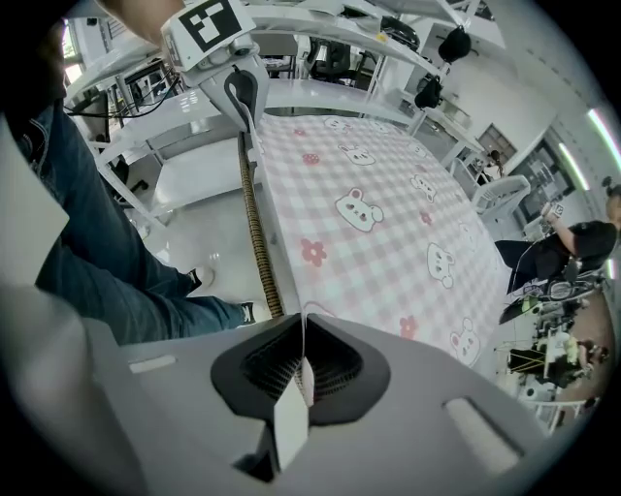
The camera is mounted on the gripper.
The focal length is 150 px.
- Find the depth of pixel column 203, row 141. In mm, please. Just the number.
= 955
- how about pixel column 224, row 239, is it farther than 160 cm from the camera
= no
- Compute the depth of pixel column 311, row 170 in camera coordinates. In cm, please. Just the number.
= 26.0
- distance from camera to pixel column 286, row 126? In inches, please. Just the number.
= 12.7
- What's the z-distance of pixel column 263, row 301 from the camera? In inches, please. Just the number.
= 28.9
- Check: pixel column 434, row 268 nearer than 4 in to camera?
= no
